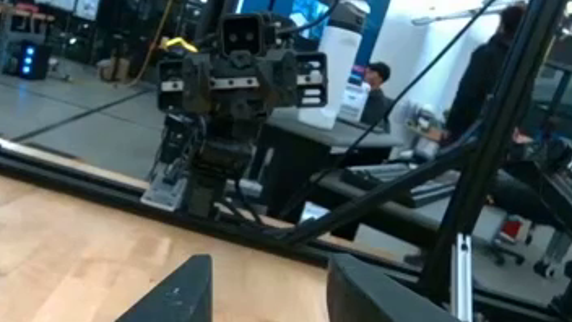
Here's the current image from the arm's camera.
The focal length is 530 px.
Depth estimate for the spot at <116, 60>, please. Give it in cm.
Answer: 524.2 cm, roughly.
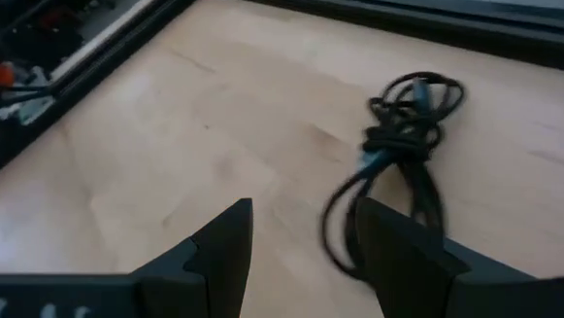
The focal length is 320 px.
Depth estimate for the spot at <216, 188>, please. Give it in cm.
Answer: 23.7 cm, roughly.
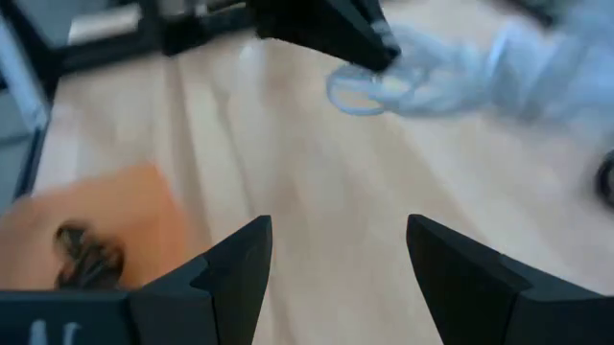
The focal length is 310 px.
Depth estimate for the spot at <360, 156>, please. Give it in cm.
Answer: 33.1 cm, roughly.
